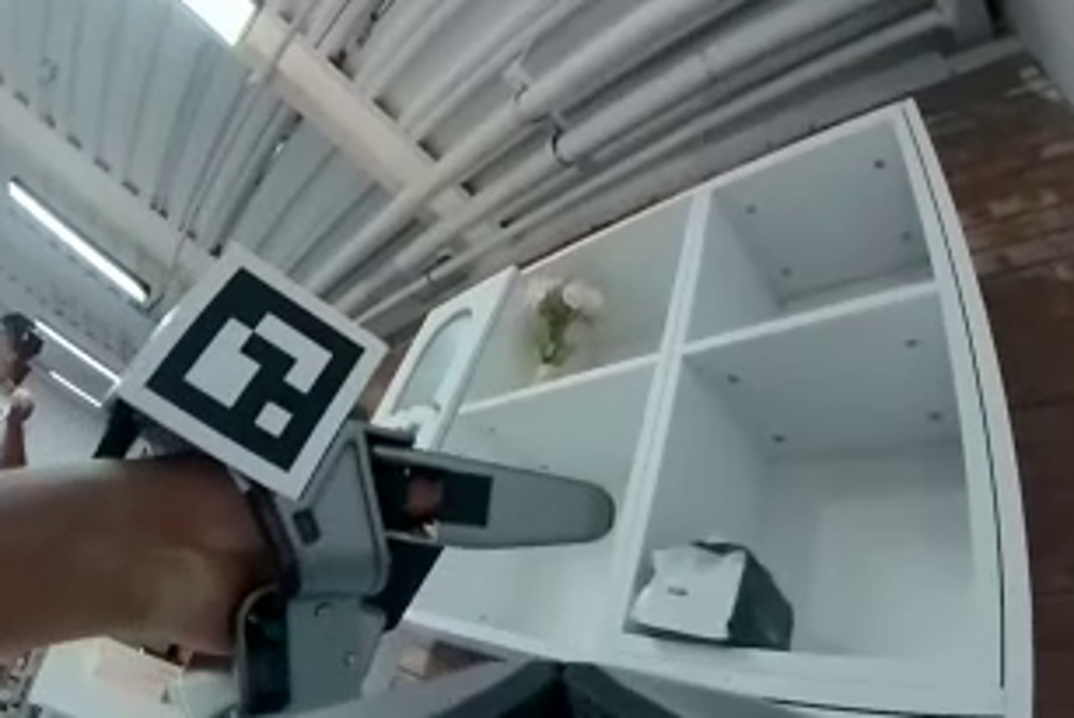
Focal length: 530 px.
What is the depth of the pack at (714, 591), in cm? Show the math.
True size ≈ 7.2 cm
Edges: (710, 641), (718, 543)
Apparent size = √((718 - 710)² + (641 - 543)²) = 98 px
Distance = focal length × true size / apparent size = 530 × 7.2 / 98 = 38.9 cm
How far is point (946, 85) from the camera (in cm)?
98.6
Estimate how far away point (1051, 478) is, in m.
0.491
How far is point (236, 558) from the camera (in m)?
0.155
